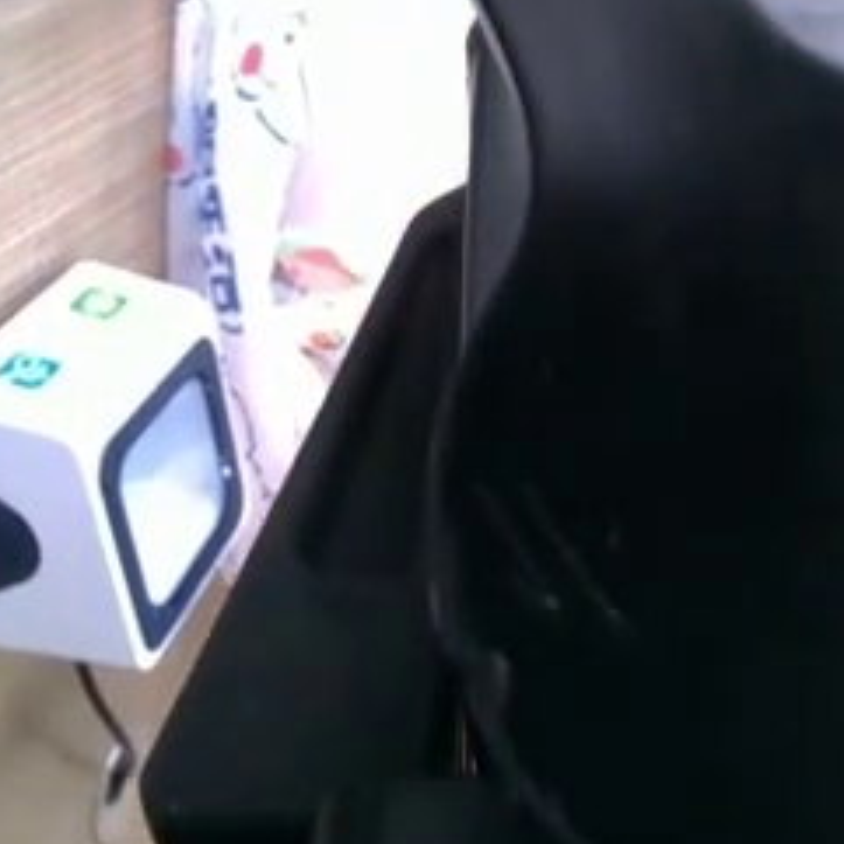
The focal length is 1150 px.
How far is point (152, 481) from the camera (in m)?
0.395
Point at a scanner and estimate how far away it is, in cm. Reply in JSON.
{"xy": [92, 481], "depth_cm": 36.0}
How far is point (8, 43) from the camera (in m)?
0.362
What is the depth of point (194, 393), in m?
0.421
